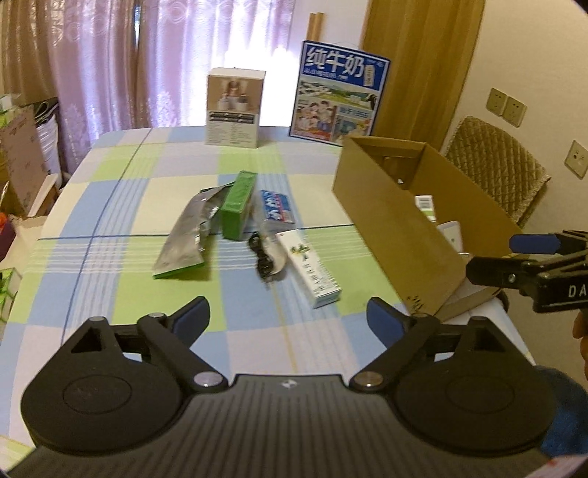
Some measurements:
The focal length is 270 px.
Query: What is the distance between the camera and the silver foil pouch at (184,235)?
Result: It's roughly 34.6 centimeters from the lens.
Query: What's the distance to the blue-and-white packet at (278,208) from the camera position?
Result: 43.6 centimeters, roughly.
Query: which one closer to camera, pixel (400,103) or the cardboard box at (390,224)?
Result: The cardboard box at (390,224) is closer to the camera.
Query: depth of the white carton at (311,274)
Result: About 35.8 centimeters.
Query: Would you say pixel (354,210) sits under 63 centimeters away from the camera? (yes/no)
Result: Yes.
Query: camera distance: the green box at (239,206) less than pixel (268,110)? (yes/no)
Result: Yes.
